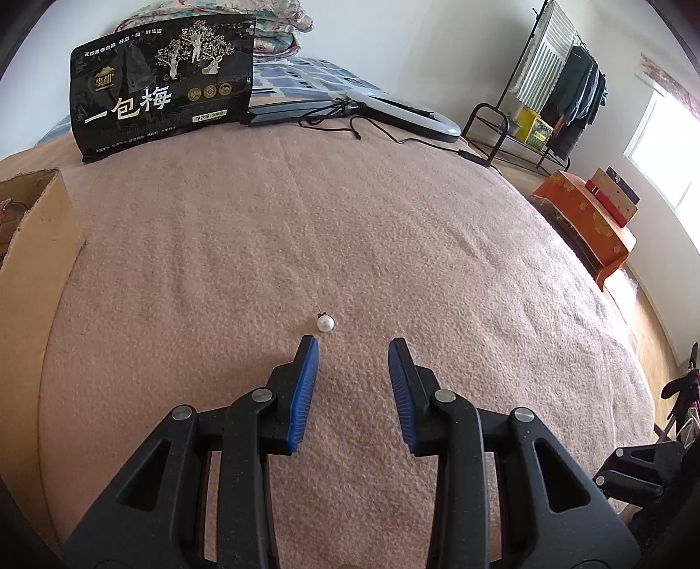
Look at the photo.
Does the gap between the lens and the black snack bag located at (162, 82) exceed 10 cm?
Yes.

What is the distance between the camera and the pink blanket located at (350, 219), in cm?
About 20.8 cm.

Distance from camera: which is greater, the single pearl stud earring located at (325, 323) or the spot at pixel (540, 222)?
The spot at pixel (540, 222).

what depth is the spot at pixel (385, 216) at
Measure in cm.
About 22.2 cm.

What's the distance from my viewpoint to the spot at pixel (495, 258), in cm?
About 23.5 cm.

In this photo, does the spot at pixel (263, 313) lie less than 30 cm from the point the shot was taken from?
Yes.

